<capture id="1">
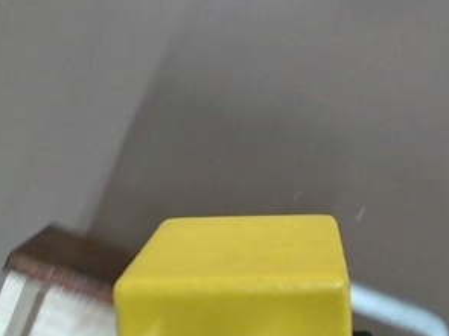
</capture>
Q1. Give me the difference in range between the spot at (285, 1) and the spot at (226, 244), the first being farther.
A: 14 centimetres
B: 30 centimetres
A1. B

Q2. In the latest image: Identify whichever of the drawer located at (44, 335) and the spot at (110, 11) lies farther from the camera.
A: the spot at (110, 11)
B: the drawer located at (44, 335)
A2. A

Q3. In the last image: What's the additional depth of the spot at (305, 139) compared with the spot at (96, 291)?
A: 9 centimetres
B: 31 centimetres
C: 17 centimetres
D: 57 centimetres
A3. C

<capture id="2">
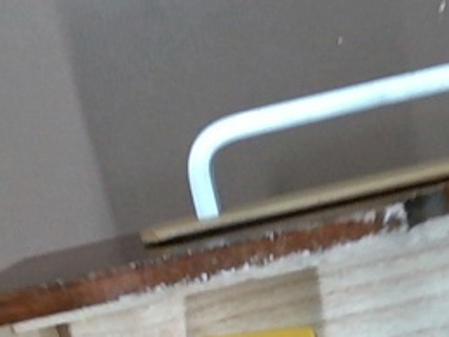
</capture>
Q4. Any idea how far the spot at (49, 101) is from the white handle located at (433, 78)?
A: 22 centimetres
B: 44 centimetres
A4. A

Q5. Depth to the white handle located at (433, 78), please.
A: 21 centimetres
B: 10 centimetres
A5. A

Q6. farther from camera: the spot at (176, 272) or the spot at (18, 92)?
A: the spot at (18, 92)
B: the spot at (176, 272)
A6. A

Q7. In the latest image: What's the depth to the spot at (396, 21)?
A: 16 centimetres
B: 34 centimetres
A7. B

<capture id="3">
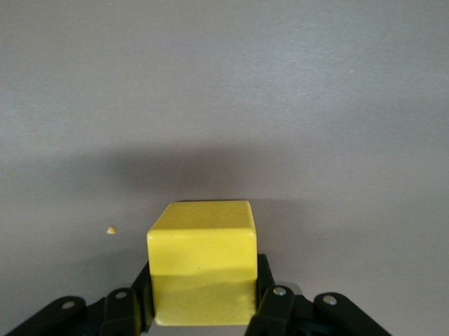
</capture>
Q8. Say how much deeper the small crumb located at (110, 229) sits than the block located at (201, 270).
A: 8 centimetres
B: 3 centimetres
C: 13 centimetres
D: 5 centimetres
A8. D

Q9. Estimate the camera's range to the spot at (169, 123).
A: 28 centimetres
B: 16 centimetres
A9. B

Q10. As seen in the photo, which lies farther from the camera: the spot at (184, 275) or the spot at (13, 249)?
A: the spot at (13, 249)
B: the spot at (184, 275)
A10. A

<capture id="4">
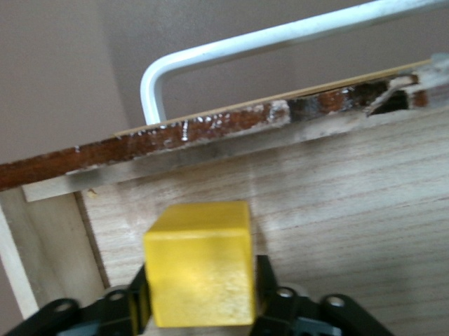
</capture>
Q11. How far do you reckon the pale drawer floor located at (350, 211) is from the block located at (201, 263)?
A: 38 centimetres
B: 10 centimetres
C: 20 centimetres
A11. B

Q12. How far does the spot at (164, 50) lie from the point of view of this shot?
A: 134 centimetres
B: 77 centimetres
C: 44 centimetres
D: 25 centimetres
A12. D

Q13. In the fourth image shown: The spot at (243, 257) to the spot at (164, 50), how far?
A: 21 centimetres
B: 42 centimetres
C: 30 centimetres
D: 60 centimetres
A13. A

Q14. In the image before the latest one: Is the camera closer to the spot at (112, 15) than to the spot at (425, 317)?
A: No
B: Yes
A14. B

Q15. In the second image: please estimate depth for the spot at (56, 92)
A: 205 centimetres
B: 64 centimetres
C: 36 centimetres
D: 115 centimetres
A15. C

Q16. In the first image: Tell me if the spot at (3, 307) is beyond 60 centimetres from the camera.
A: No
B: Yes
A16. A

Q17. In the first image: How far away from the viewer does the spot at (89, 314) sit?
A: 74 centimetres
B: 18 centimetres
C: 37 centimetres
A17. C

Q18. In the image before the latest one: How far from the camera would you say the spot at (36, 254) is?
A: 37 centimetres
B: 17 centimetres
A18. B

